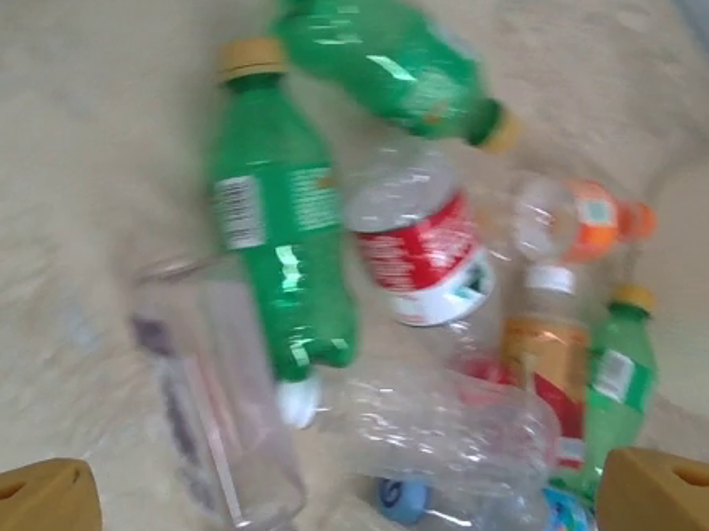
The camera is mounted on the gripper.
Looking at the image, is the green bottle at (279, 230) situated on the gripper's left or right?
left
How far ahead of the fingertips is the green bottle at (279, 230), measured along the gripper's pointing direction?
188 mm
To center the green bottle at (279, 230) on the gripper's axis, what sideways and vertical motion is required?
28 mm left, 44 mm down
